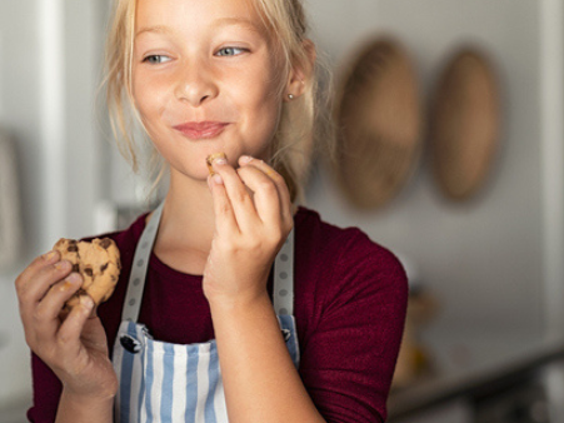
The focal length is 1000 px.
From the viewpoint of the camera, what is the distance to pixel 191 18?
24.7 inches

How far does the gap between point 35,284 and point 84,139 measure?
159 centimetres

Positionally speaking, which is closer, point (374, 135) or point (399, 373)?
point (399, 373)

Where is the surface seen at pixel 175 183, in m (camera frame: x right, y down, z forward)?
(-0.08, -0.02, 0.73)

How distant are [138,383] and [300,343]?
12 cm

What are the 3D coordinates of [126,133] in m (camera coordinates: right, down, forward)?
(-0.12, -0.06, 0.74)

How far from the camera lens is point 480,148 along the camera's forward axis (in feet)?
11.7

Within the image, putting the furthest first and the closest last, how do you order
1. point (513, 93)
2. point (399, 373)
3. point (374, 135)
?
point (513, 93) > point (374, 135) > point (399, 373)

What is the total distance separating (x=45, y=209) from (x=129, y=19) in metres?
1.50

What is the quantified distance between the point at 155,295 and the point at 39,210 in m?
1.44

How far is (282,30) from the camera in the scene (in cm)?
68

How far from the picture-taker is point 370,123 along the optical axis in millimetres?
3019

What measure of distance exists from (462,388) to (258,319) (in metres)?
2.09

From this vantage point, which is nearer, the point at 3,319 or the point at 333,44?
the point at 3,319

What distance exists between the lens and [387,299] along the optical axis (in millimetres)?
728

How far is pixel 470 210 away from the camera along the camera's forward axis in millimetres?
3563

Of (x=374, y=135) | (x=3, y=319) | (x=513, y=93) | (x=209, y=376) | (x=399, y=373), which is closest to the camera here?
(x=209, y=376)

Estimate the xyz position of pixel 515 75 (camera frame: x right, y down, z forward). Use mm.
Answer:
(903, -525, 3909)

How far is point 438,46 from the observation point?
3397 mm

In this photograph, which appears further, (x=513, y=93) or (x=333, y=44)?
(x=513, y=93)

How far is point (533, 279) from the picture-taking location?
4.04 meters

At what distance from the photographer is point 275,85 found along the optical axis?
0.68 m

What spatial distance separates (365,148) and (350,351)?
2297mm
